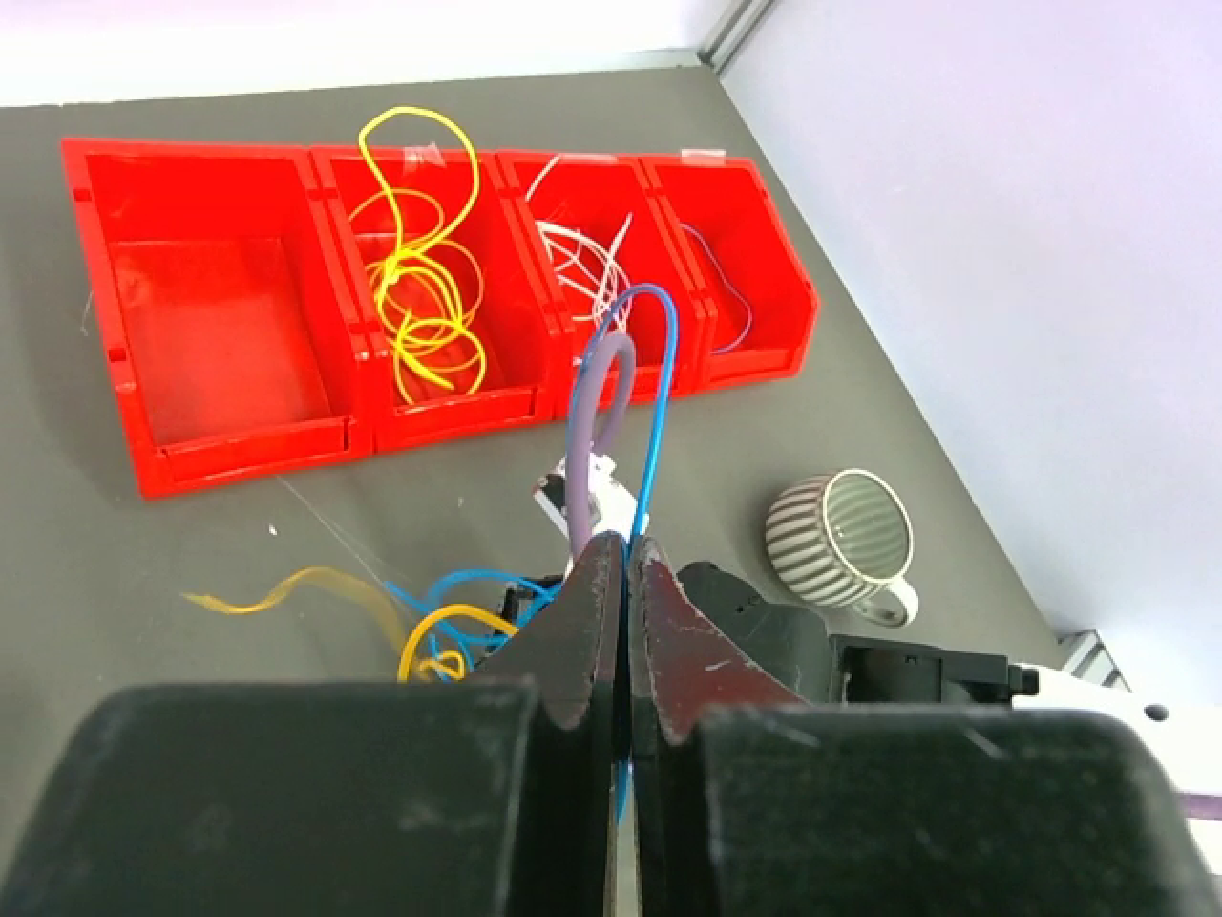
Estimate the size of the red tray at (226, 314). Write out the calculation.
True size ≈ 18.1 cm
Edge pixels: (193, 144), (262, 471)
Size in pixels = √((262 - 193)² + (471 - 144)²) = 334 px
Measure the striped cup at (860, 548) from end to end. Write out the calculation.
True size ≈ 10.6 cm
Edge pixels: (771, 556), (912, 544)
Size in pixels = √((912 - 771)² + (556 - 544)²) = 142 px
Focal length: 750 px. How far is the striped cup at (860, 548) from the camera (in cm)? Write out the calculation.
Depth = focal length · true size / size in pixels = 750 · 10.6 / 142 = 56.0 cm
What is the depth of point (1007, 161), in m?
0.647
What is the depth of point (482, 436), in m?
0.510
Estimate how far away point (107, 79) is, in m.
0.485
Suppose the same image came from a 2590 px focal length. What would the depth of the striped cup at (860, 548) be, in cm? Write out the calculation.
Depth = focal length · true size / size in pixels = 2590 · 10.6 / 142 = 193.3 cm
